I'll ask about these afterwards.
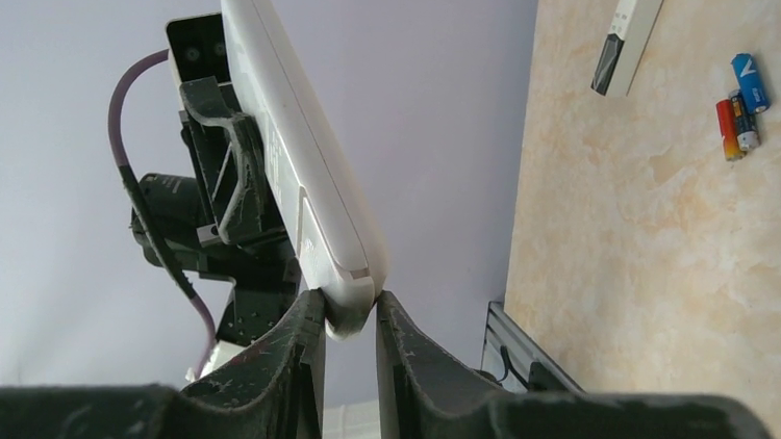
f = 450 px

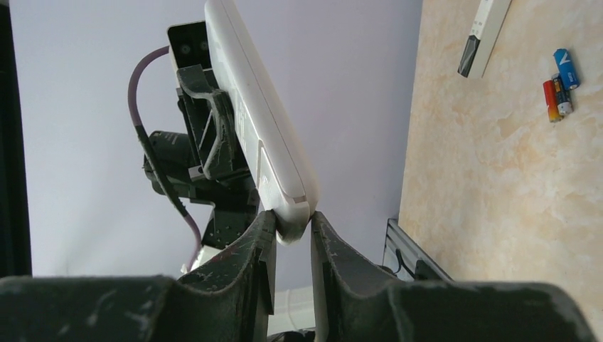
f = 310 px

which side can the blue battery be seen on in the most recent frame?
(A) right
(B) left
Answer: (A)
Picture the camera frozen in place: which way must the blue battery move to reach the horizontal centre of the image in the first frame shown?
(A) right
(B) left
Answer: (B)
